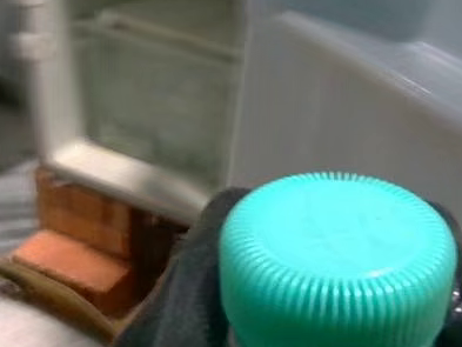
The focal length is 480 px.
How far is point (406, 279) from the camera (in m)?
0.057
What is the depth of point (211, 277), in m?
0.067
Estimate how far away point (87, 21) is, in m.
0.776
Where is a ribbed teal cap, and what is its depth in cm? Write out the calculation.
Position in the image: (337, 262)
Edges: (221, 284), (452, 284)
Span in pixels = 452 - 221 = 231 px
Actual span ~ 3.0 cm
Depth = focal length * actual span / span in pixels = 480 * 3.0 / 231 = 6.2 cm
